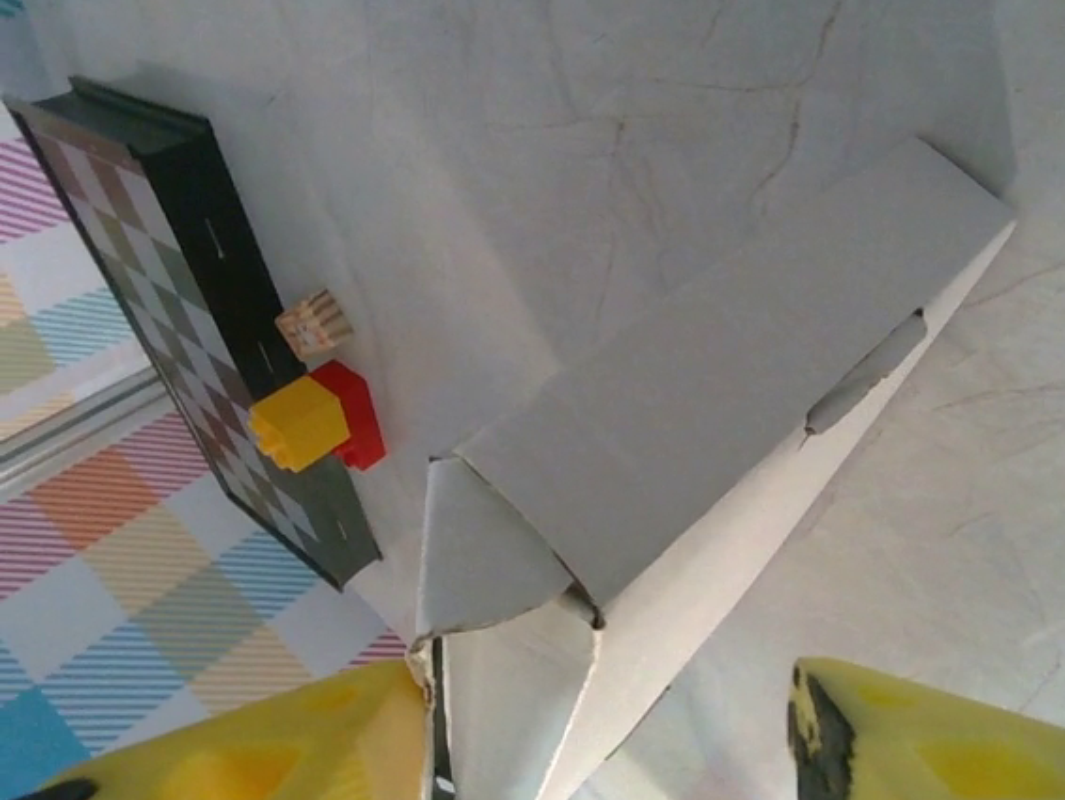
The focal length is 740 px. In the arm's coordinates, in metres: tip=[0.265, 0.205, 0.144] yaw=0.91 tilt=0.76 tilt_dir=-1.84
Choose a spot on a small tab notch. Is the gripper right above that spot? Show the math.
Small tab notch: pixel (866, 366)
Going straight down, the gripper lands at: (984, 275)
Gap right in the image ~ 0.000 m
Gap up in the image ~ 0.011 m, after correcting for the viewing angle (in raw pixels, the point is below the landing spot)
Image right, in the arm's axes = (cos(yaw), sin(yaw)) = (cos(0.91), sin(0.91)) = (0.614, 0.790)
Image up, in the arm's axes = (-sin(yaw), cos(yaw)) = (-0.790, 0.614)
Move = gap right * image right + gap up * image up = 0.000 * (0.614, 0.790) + 0.011 * (-0.790, 0.614) = (-0.009, 0.007) m
Goal = tip + move = (0.265, 0.205) + (-0.009, 0.007) = (0.256, 0.212) m
Distance to move = sqrt((-0.009)**2 + 0.007**2) = 0.011 m
Lined up (within 0.02 m)? 0.011 < 0.02, so yes
